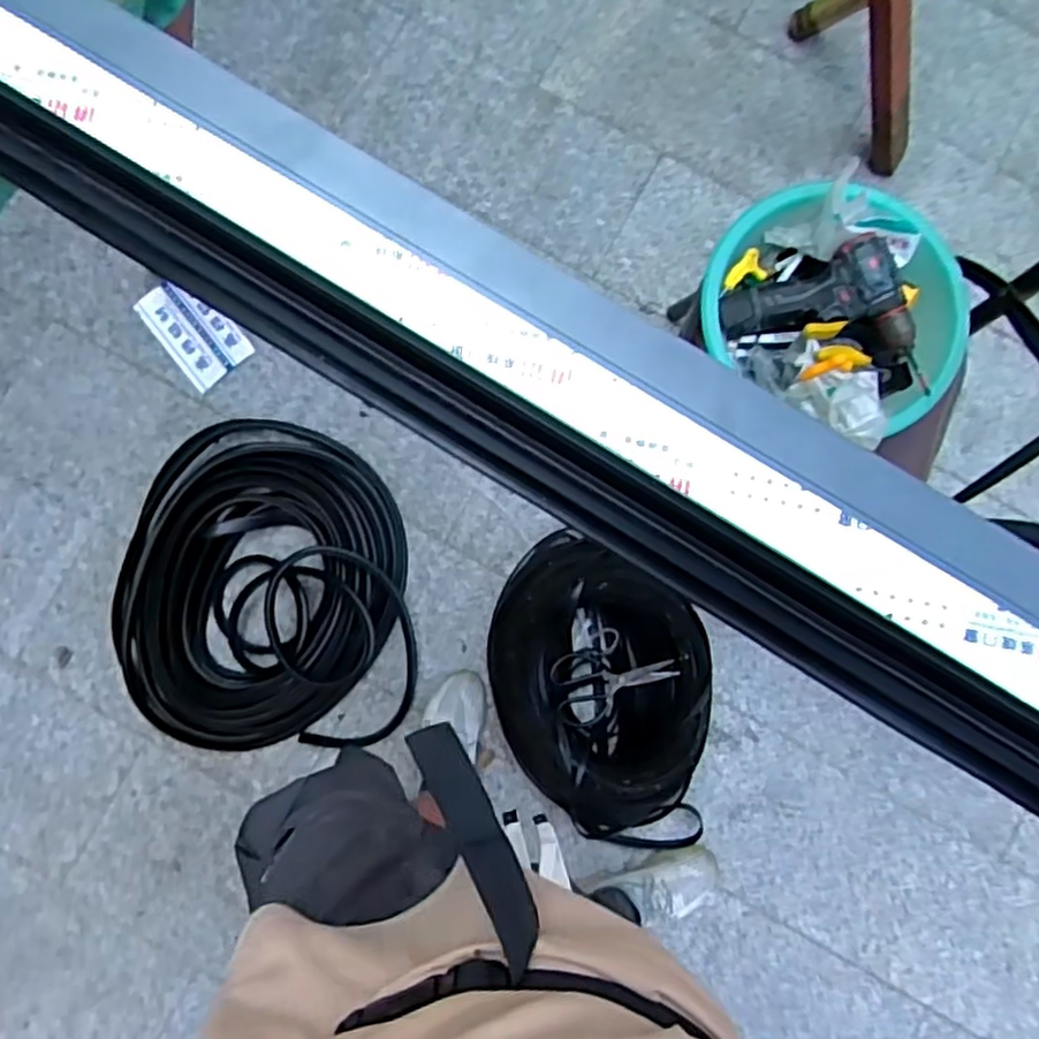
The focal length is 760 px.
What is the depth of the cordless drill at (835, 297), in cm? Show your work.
Edge pixels: (718, 315), (912, 315)
Real size ≈ 23.2 cm
Apparent size = 912 − 718 = 194 px
Depth = focal length × real size / apparent size = 760 × 23.2 / 194 = 90.9 cm
